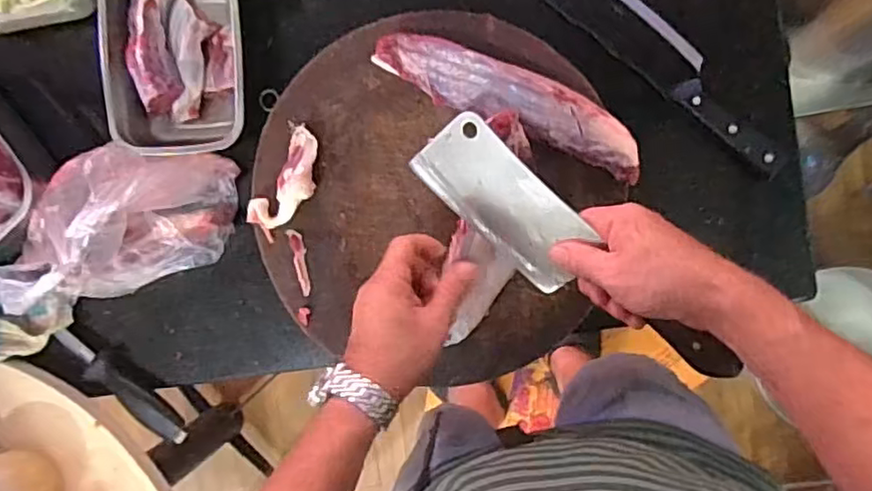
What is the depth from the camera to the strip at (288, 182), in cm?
59.0
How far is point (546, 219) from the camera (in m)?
0.504
